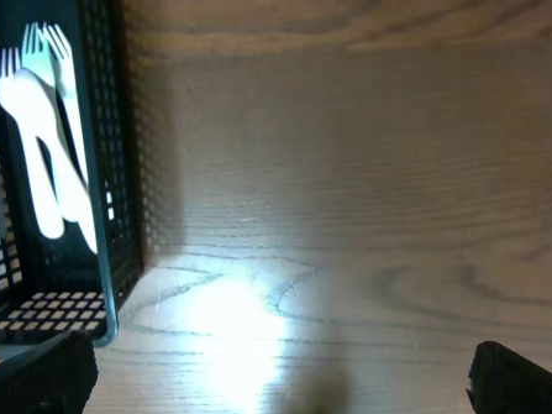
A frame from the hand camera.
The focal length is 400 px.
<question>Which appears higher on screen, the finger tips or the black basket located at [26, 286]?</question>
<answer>the black basket located at [26, 286]</answer>
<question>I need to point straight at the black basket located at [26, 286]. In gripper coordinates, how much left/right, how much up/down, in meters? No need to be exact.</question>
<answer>0.22 meters to the left, 0.13 meters down</answer>
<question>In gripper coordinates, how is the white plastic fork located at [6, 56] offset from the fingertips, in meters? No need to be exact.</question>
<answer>0.22 meters to the left, 0.06 meters up, 0.27 meters forward</answer>
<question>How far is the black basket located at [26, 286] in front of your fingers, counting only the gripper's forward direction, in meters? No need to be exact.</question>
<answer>0.22 meters</answer>
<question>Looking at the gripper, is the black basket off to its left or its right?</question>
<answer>left</answer>
